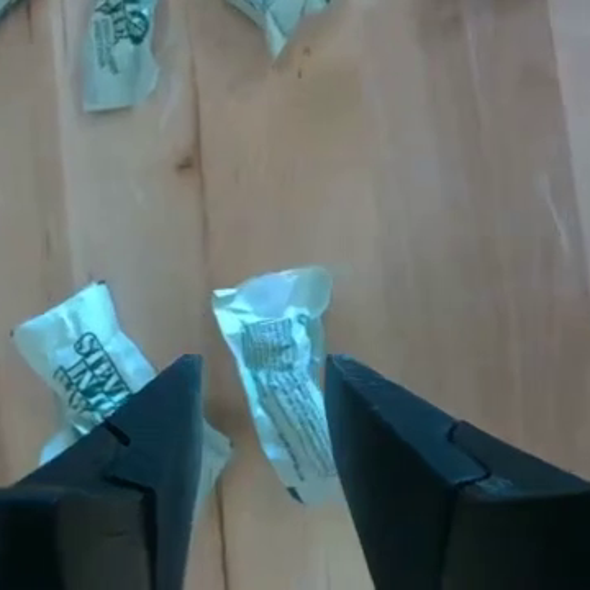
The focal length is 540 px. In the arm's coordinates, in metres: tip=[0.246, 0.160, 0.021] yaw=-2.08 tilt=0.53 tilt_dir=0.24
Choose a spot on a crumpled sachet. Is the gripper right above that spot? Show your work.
Crumpled sachet: pixel (276, 394)
Where the gripper would land: (300, 371)
Error right in the image ≈ -0.005 m
Error up in the image ≈ -0.005 m
Image right, in the arm's axes = (cos(yaw), sin(yaw)) = (cos(-2.08), sin(-2.08)) = (-0.487, -0.873)
Image up, in the arm's axes = (-sin(yaw), cos(yaw)) = (0.873, -0.487)
Move = error right × image right + error up × image up = -0.005 × (-0.487, -0.873) + (-0.005) × (0.873, -0.487) = (-0.002, 0.007) m
Target = tip + move = (0.246, 0.160) + (-0.002, 0.007) = (0.244, 0.167) m
Distance to move = √((-0.002)² + 0.007²) = 0.007 m
Lined up (within 0.02 m)? 0.007 < 0.02, so yes
